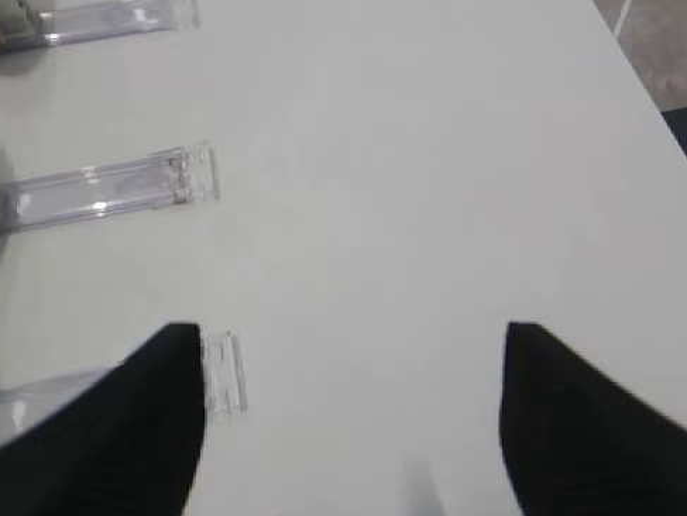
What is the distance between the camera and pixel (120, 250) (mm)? 377 millimeters
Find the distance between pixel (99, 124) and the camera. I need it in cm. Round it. 42 centimeters
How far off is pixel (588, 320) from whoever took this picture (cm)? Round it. 35 centimeters
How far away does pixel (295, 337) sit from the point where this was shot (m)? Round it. 0.35 meters
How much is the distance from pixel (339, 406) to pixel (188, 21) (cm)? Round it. 29 centimeters
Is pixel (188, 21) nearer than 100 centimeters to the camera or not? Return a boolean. true
